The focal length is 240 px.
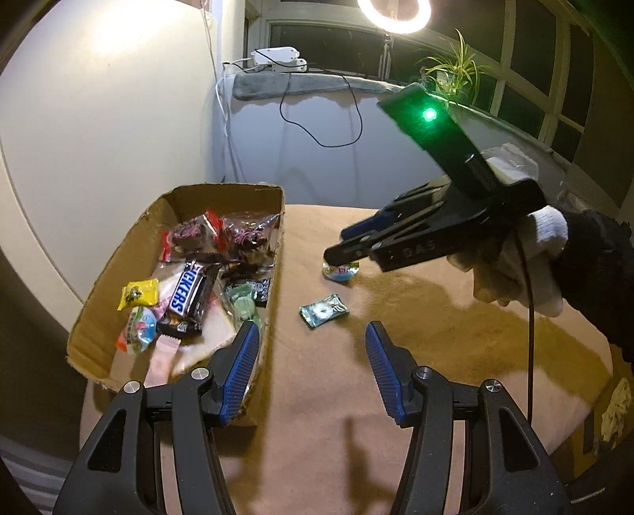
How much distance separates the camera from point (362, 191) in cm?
78.7

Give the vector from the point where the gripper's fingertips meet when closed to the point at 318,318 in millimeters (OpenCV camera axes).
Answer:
(5, 17, 99)

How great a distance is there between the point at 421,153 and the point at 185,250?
74.3 cm

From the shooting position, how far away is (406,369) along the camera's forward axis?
7.2 cm

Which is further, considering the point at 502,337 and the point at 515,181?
the point at 502,337

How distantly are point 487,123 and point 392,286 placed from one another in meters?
0.782

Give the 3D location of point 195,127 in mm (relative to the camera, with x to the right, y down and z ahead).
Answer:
(-262, -305, 436)

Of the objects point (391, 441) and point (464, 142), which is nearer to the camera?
point (464, 142)

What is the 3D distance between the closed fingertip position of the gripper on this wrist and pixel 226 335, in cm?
7.9

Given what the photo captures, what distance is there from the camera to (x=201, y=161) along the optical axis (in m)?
0.508

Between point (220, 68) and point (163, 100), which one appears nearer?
point (163, 100)

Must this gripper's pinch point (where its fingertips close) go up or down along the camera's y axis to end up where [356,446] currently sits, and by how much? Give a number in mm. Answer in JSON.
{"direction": "down", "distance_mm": 107}

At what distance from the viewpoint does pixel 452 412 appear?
1.92 inches

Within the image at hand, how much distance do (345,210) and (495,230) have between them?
268 millimetres

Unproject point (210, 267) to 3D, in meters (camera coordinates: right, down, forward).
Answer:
(-0.086, 0.002, 0.191)

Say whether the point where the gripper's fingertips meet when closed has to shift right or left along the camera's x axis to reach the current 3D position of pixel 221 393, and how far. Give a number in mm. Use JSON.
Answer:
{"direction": "left", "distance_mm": 29}

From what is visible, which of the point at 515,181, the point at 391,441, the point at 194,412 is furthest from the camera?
the point at 391,441

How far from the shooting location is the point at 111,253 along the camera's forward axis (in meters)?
0.223

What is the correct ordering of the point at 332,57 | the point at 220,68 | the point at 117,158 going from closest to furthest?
the point at 117,158
the point at 220,68
the point at 332,57

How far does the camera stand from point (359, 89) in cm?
53.7

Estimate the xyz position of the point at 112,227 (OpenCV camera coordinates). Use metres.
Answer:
(-0.247, -0.045, 0.223)

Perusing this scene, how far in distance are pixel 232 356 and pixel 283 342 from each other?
0.134m

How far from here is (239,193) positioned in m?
0.292

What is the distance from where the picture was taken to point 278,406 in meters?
0.170

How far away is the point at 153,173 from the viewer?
12.17 inches

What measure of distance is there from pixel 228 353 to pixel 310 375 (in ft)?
0.414

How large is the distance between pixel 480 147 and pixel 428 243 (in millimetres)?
839
